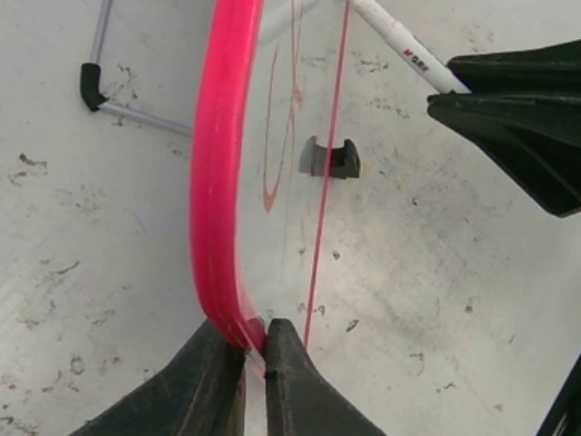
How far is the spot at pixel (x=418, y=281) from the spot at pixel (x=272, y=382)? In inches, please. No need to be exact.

14 in

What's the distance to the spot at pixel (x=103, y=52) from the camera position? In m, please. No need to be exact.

0.37 m

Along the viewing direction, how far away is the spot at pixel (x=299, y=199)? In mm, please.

408 mm

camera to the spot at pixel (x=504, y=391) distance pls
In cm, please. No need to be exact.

45 cm

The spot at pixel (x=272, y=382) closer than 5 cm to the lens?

no

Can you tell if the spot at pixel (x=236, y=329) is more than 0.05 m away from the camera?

yes

